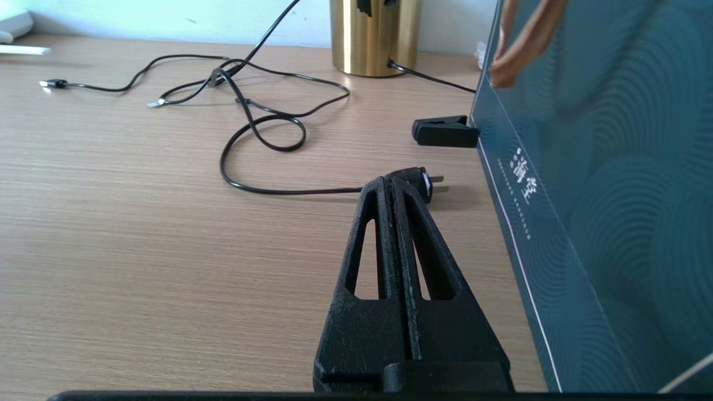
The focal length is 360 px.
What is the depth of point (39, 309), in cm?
21.6
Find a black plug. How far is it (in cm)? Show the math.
Location: (53, 82)
Edge pixels: (39, 83), (67, 83)
Size in pixels = 67 − 39 = 28 px
Real size ≈ 3.4 cm
Distance from the camera = focal length × real size / size in pixels = 360 × 3.4 / 28 = 43.7 cm
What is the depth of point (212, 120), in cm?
39.1
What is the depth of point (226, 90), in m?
0.445
